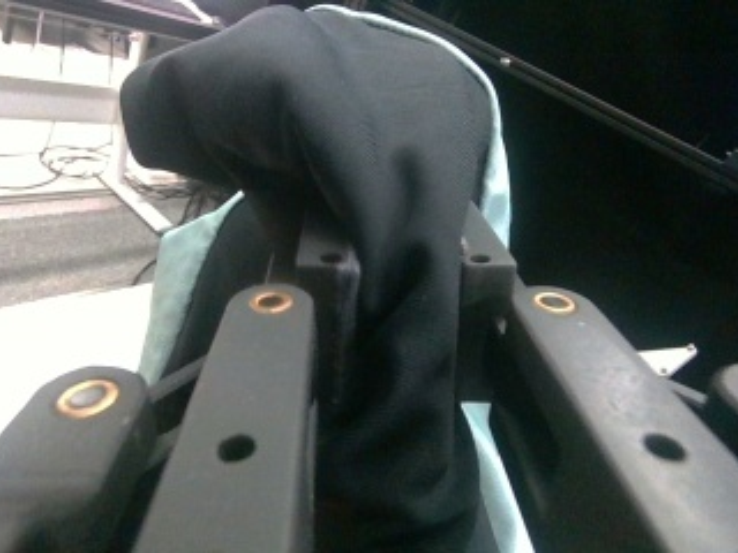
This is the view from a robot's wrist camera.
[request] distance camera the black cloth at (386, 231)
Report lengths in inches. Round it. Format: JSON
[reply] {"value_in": 3}
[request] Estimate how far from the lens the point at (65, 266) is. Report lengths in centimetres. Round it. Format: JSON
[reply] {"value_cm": 147}
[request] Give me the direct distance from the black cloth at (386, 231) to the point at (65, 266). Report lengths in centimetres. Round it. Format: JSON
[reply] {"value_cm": 166}
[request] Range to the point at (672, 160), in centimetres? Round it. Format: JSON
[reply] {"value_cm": 119}
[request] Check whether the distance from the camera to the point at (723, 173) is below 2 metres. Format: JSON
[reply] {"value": true}
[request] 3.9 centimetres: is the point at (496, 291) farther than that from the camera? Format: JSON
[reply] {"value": true}
